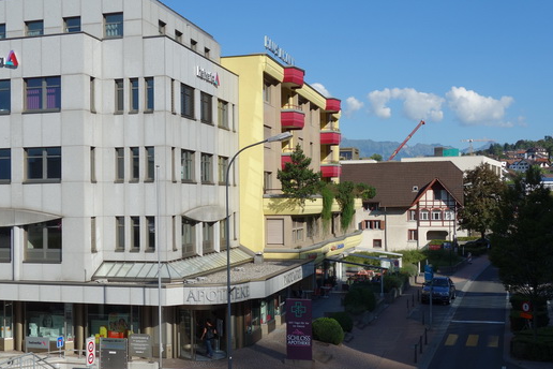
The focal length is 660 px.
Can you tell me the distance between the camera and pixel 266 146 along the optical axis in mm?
44553

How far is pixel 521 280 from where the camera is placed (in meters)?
33.4

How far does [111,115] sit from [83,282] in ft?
26.5

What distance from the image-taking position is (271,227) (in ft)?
145

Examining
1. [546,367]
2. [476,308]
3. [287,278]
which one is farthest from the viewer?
[476,308]

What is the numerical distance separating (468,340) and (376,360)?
710 cm

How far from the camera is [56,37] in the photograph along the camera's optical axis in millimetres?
30552

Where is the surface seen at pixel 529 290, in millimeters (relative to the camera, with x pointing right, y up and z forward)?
(12939, -5399, 34196)

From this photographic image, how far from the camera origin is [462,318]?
42.5m

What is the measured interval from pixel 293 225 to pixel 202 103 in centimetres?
1279

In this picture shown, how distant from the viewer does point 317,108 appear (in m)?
58.4

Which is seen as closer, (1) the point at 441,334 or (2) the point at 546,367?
(2) the point at 546,367

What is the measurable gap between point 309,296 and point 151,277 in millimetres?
19196

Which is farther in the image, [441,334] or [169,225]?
[441,334]

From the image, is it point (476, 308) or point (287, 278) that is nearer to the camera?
point (287, 278)

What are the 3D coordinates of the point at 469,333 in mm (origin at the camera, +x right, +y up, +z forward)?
(10842, -8334, 37418)

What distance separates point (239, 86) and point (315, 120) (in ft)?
57.3

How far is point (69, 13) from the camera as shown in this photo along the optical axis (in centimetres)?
3323

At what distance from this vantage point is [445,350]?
33.2m

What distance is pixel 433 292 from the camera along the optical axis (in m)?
47.9

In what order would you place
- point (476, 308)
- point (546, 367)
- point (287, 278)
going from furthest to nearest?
point (476, 308), point (287, 278), point (546, 367)

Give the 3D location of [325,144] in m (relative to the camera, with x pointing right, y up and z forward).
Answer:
(4.49, 3.72, 61.37)

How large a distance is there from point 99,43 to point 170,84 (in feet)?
13.4
